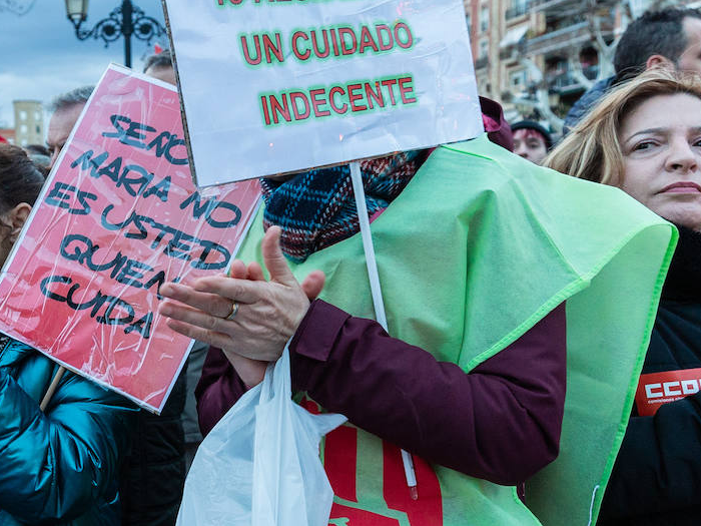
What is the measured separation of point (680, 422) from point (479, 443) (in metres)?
0.45

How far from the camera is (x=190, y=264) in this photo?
1.83m

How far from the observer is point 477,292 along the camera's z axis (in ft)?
4.57

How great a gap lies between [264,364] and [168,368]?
52 centimetres

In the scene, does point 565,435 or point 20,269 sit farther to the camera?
point 20,269

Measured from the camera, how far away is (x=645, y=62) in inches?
125

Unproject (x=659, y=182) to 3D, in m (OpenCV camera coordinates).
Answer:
(0.64, -0.17, 1.78)

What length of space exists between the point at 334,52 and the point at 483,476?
2.31 feet

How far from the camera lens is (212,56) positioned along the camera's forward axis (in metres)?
1.29

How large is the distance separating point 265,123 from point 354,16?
24cm

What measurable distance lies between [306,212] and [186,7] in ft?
1.25

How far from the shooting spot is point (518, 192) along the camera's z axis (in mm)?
1431

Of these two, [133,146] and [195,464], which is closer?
[195,464]

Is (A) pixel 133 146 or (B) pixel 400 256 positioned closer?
(B) pixel 400 256

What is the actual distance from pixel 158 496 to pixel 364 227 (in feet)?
5.47

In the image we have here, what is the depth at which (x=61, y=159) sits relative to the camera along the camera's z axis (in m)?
1.86

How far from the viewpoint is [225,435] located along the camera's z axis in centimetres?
145

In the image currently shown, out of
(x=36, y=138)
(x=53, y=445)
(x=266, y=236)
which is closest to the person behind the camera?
(x=266, y=236)

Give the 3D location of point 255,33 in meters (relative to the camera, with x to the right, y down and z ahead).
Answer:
(-0.14, -0.35, 1.33)

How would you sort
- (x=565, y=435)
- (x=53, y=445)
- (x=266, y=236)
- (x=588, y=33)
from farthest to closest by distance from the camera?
(x=588, y=33) → (x=53, y=445) → (x=565, y=435) → (x=266, y=236)

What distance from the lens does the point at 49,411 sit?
1971mm

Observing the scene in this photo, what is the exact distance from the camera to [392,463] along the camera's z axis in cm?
141

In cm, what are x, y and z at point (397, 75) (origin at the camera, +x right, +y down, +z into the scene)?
(8, -31, 142)
